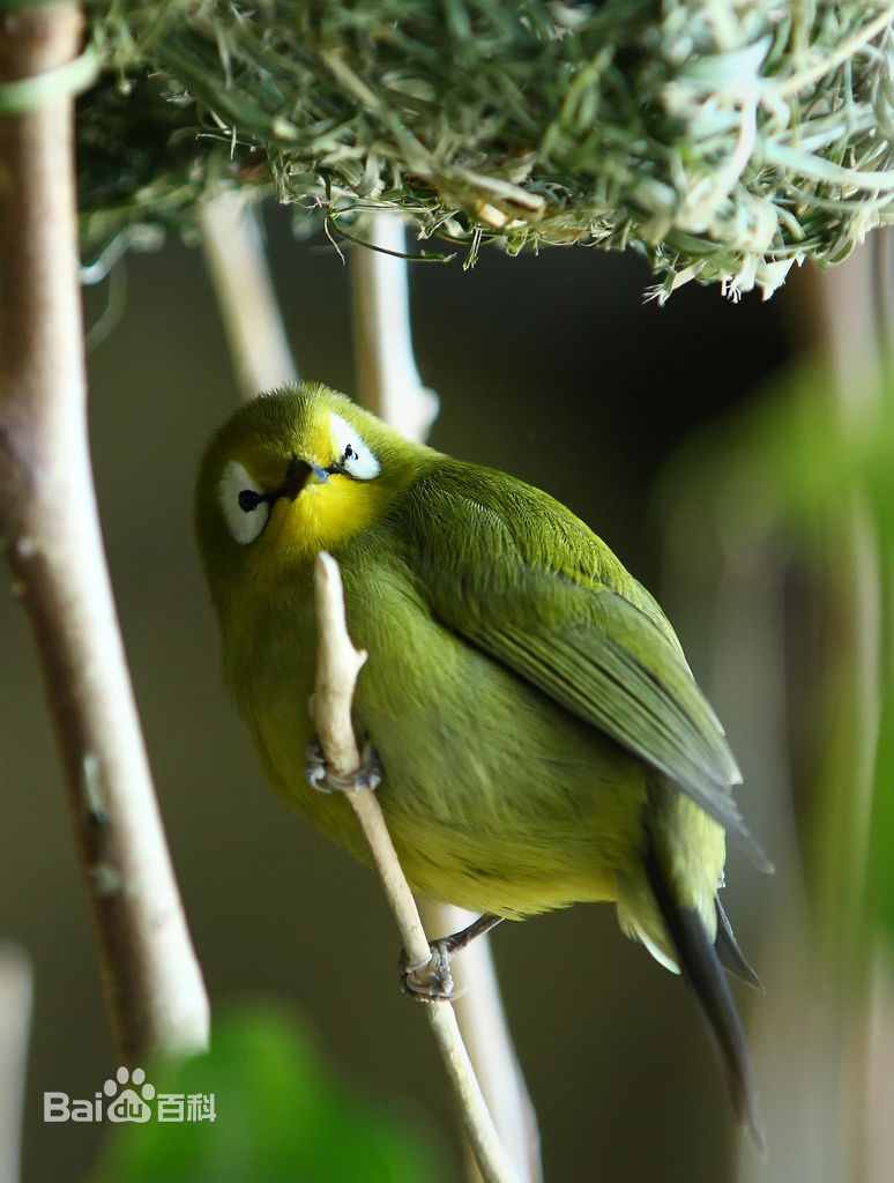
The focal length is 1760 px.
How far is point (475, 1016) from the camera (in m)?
0.246
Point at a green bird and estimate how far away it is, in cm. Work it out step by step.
Location: (481, 684)
Edges: (226, 424), (758, 1139)
Size in pixels = √((758 - 226)² + (1139 - 424)²) = 891 px
Real size ≈ 10.3 cm
Distance from the camera = focal length × real size / size in pixels = 1760 × 10.3 / 891 = 20.3 cm
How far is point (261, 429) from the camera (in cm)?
21.3
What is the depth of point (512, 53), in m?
0.175
